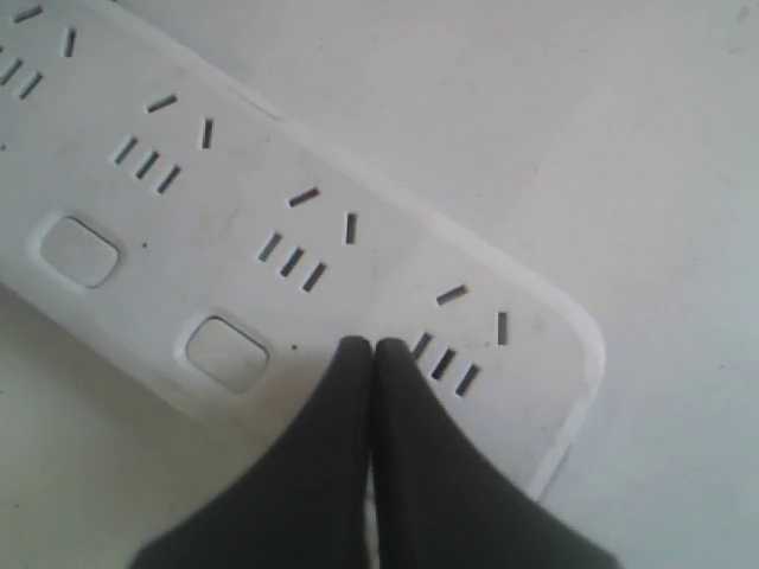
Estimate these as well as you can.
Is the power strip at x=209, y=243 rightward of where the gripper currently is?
Nope.
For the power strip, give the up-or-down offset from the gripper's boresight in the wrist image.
Target offset 2.7 cm up.
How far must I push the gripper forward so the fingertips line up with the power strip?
It's 3.3 cm.
